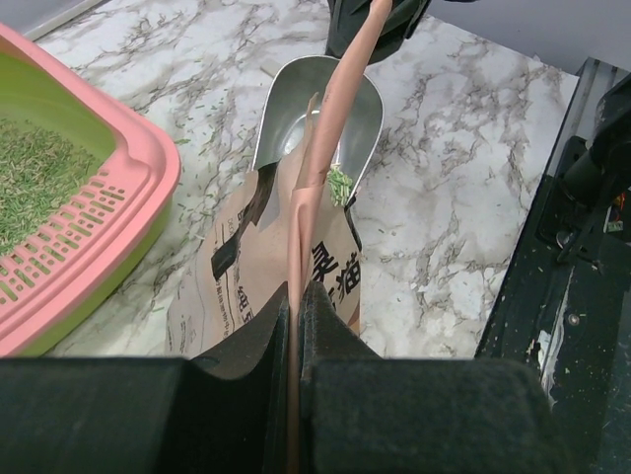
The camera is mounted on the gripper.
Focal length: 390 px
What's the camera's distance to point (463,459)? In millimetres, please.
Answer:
28 millimetres
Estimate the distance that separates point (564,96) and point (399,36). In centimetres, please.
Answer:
43.0 centimetres
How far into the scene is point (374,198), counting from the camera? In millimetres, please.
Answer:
465 millimetres
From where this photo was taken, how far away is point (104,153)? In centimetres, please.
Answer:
44.7 centimetres
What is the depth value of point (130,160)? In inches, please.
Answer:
13.2 inches
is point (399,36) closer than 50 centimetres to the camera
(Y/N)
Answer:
Y
